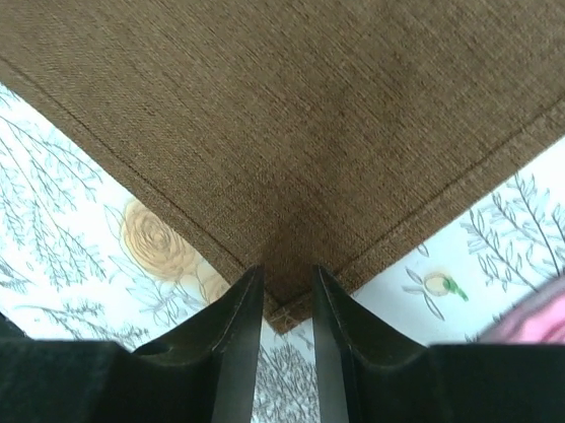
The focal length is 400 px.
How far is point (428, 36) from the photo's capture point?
116mm

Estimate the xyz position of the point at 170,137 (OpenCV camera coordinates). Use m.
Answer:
(-0.043, -0.028, 0.154)

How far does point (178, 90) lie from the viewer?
0.147 meters

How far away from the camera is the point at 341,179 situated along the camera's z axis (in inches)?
5.46

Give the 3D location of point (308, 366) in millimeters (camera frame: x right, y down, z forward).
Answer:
(11, 66, 167)

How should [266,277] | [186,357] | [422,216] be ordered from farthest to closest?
[266,277] → [422,216] → [186,357]

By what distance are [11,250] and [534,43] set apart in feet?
0.779

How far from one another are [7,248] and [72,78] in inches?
4.01

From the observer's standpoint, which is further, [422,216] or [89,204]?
[89,204]

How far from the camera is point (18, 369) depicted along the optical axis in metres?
0.033

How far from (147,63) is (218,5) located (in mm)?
35

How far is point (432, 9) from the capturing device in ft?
0.374

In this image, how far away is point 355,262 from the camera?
146mm

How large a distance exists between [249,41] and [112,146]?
7.2 centimetres

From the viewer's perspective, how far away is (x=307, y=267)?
15.3 centimetres

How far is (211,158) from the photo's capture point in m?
0.152

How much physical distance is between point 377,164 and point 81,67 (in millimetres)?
119

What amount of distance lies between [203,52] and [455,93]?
84mm

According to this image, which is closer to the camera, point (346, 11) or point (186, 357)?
point (186, 357)

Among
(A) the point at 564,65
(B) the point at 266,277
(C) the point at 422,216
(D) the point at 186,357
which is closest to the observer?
(D) the point at 186,357

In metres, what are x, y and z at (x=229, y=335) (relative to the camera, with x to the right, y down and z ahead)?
(-0.011, 0.026, 0.083)

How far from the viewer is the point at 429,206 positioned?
0.131 m

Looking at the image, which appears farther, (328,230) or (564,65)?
(328,230)
